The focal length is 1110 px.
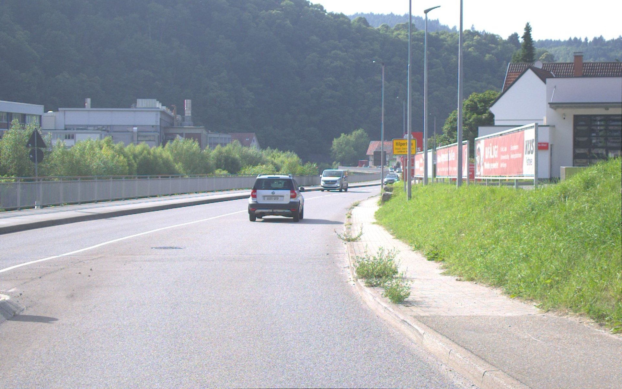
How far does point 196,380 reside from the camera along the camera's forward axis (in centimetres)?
862

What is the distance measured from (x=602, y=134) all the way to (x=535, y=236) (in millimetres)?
64658

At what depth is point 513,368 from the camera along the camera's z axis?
8155 millimetres

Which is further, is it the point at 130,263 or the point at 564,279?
the point at 130,263

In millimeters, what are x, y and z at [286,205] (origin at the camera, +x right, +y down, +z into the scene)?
(-759, 485, 37813)

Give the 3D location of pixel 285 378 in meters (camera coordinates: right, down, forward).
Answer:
(-0.18, 1.45, 8.64)

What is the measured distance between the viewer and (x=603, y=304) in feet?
35.1

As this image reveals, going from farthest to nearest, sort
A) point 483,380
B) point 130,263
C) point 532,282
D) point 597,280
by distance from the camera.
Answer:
point 130,263 → point 532,282 → point 597,280 → point 483,380

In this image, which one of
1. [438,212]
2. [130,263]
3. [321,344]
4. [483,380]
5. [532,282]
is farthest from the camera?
[438,212]

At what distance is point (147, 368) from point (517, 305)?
478cm

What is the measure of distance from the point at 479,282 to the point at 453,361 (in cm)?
590

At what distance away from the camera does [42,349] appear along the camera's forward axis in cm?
1020

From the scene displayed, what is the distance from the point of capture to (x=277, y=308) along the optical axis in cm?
1324

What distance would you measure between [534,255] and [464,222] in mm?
7307

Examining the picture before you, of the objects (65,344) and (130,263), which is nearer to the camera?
(65,344)

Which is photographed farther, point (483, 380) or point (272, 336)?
point (272, 336)

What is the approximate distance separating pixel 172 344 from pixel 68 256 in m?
12.5

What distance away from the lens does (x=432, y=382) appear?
8386mm

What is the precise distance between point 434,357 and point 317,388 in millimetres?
1767

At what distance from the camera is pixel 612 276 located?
1168 centimetres

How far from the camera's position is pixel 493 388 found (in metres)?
7.76

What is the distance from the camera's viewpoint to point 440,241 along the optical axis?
21242 mm

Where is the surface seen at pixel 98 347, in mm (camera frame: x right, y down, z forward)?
(-1953, 1453, 10310)
